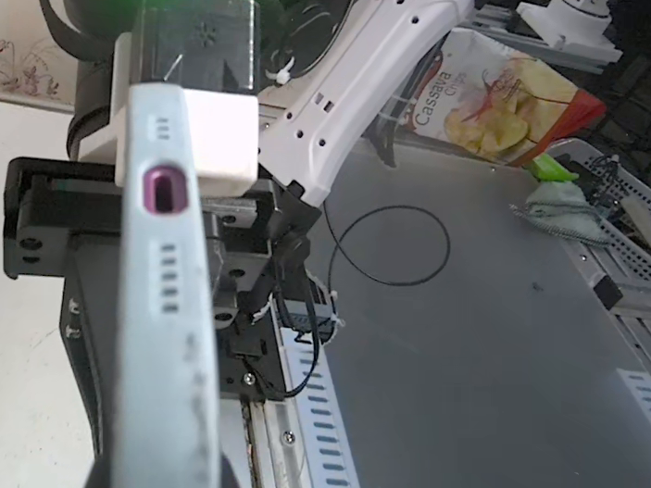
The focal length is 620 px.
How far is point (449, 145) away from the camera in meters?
0.961

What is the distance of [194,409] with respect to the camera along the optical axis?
0.072m

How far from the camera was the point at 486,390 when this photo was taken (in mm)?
671

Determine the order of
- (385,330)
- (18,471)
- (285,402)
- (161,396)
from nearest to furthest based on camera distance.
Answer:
(161,396) < (18,471) < (285,402) < (385,330)

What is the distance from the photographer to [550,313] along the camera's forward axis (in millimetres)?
792

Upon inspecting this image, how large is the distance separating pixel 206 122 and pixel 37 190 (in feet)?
0.287

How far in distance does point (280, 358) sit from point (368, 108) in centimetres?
21.9

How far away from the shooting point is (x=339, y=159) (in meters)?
0.501

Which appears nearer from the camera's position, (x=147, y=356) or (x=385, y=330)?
(x=147, y=356)

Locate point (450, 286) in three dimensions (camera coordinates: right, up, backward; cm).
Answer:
(12.5, -3.7, -75.1)

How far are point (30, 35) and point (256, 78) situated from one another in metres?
0.679

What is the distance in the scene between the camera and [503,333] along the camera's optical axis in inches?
28.99

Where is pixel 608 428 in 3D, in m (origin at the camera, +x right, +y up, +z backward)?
(0.248, -0.151, -0.705)

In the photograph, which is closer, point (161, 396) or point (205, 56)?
point (161, 396)

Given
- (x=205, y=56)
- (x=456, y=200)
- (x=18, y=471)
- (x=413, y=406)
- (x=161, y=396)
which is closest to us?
(x=161, y=396)

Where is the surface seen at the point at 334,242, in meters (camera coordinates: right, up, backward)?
(0.004, 0.005, -0.724)

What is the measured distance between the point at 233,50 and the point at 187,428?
0.326 ft

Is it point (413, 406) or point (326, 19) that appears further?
point (413, 406)

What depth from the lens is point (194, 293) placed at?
0.078 metres

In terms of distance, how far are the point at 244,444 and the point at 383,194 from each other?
1.256ft

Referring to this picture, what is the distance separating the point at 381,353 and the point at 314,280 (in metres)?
0.087

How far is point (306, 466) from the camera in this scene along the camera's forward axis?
53.2 cm

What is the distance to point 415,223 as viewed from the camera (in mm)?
803
